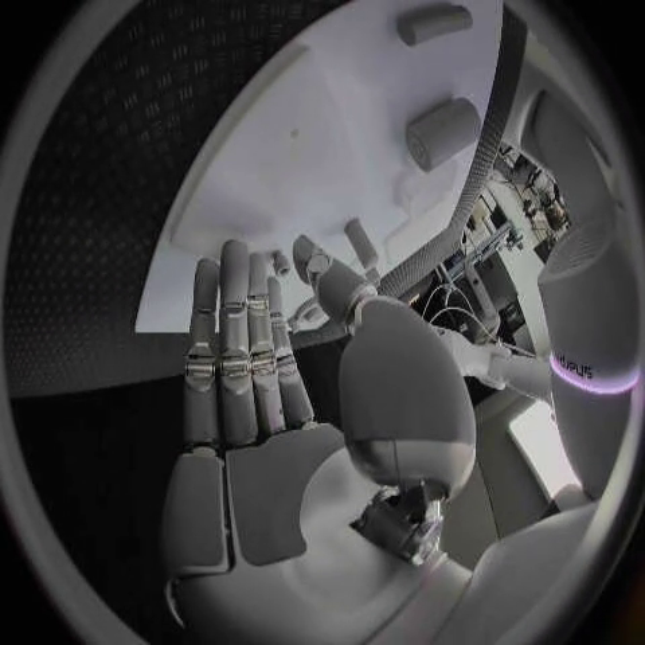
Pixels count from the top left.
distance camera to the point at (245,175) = 8 cm.
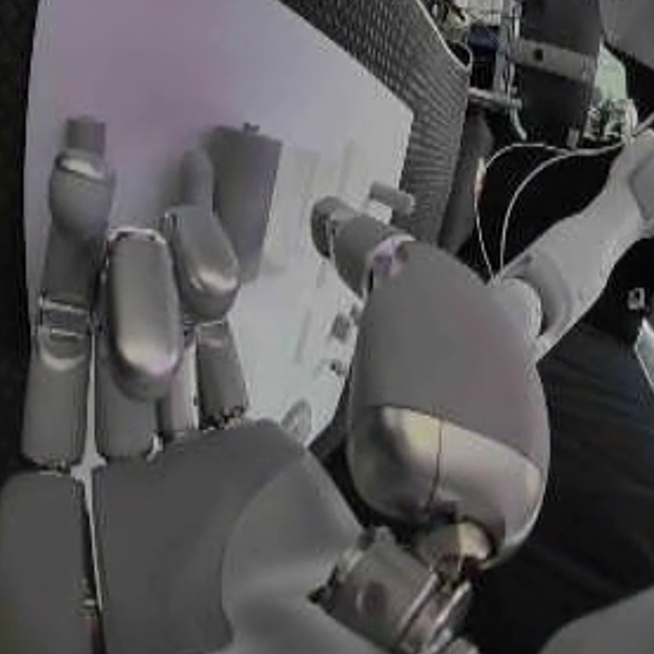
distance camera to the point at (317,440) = 49 cm.
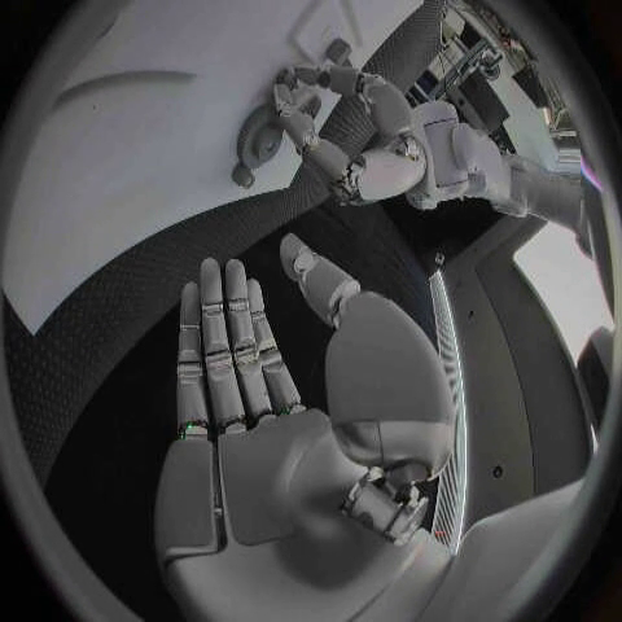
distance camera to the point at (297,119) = 12 cm.
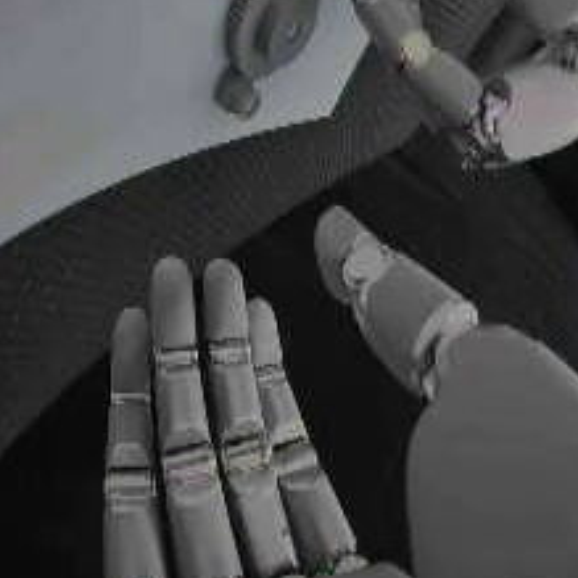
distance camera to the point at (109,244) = 21 cm.
